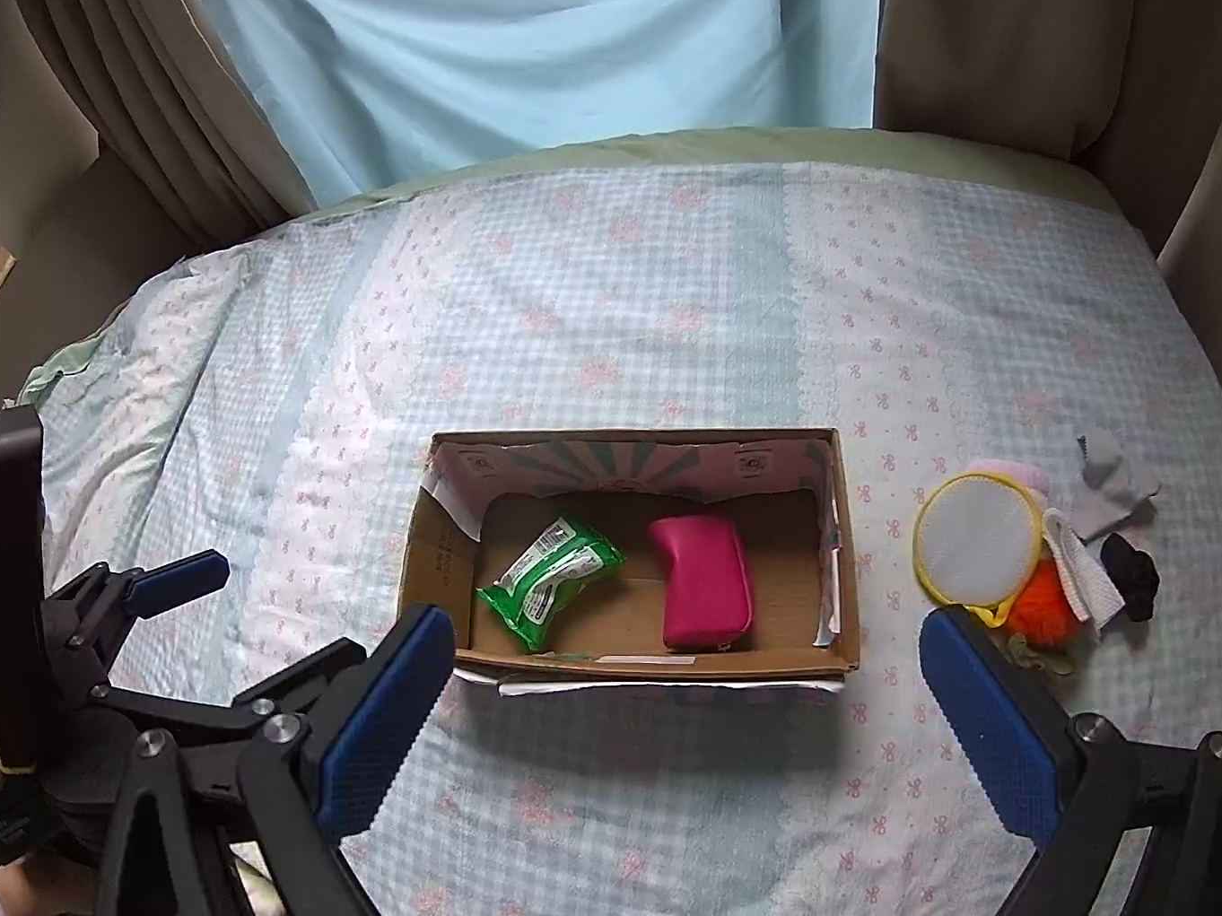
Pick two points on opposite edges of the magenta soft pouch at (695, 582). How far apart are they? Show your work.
Actual size ≈ 5.9 cm
Opposite edges: (667, 586), (747, 576)
Size in the image = sqrt((747 - 667)^2 + (586 - 576)^2) = 81 px
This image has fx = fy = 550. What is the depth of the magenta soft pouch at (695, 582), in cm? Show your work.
Distance = focal length * actual size / size in the image = 550 * 5.9 / 81 = 40.1 cm
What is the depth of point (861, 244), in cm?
57.3
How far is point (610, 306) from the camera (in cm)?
58.3
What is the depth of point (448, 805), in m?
0.367
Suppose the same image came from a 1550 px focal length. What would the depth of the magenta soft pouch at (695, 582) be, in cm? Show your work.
Distance = focal length * actual size / size in the image = 1550 * 5.9 / 81 = 112.9 cm
